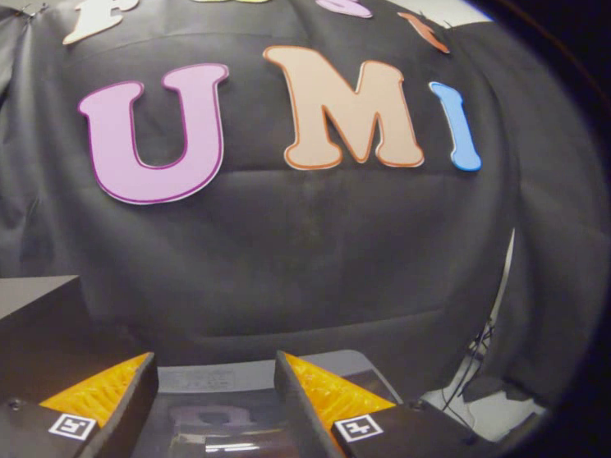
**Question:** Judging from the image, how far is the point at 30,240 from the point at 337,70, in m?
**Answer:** Approximately 0.753 metres.

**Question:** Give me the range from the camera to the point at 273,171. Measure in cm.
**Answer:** Looks like 45.1 centimetres.

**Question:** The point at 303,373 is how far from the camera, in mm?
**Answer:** 117 millimetres or so.

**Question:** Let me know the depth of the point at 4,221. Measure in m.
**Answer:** Somewhere near 0.295 metres.

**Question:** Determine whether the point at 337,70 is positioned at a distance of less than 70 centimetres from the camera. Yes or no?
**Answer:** Yes

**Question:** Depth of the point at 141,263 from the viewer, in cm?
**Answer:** It's roughly 43.9 centimetres from the lens.

